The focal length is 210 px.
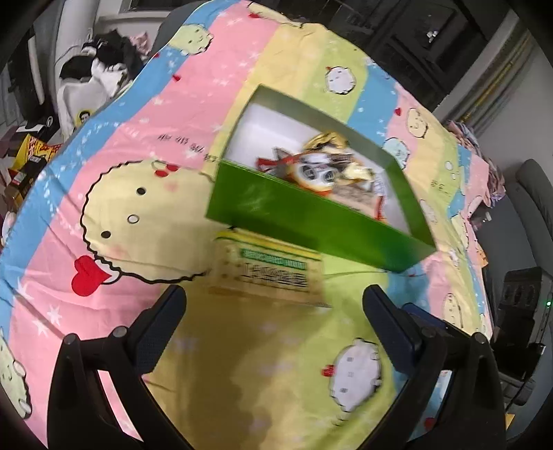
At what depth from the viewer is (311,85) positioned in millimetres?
371

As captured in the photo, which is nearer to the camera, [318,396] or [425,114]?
[318,396]

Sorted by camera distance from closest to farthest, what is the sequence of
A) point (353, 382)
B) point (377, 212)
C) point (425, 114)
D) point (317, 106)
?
point (353, 382)
point (377, 212)
point (317, 106)
point (425, 114)

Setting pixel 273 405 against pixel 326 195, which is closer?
pixel 273 405

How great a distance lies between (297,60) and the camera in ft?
1.107

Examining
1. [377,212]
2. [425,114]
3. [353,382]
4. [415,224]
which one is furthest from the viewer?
[425,114]

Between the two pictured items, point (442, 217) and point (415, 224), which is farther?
point (442, 217)

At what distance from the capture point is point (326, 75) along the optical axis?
36.6cm

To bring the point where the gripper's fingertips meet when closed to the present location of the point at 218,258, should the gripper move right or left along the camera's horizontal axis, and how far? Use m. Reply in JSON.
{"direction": "left", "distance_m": 0.046}

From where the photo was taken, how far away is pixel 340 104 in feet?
1.332

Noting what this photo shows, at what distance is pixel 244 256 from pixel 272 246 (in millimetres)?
30

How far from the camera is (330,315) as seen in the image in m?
0.190

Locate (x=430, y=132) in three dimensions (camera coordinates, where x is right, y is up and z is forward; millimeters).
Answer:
(476, 291, 485)

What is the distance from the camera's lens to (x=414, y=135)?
0.478 m

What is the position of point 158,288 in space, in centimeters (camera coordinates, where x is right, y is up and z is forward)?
(-8.8, -4.6, 13.4)

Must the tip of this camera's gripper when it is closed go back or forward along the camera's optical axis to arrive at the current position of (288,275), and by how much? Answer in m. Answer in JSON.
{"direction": "forward", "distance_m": 0.045}

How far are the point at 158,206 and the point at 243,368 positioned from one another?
15.2 centimetres

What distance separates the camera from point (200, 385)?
0.368ft

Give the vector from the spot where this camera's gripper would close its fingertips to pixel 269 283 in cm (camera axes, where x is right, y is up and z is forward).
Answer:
(-0.6, -1.0, 3.3)

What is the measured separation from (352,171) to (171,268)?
241 mm

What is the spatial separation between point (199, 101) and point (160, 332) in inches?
13.12

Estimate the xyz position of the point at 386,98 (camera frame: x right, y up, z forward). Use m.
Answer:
(0.281, 0.328, 0.421)

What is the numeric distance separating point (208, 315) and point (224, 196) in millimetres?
94

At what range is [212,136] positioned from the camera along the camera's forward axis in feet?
0.823

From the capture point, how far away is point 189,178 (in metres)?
0.199

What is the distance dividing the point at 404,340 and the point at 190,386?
0.450 feet

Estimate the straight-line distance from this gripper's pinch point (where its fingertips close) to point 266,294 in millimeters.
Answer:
33
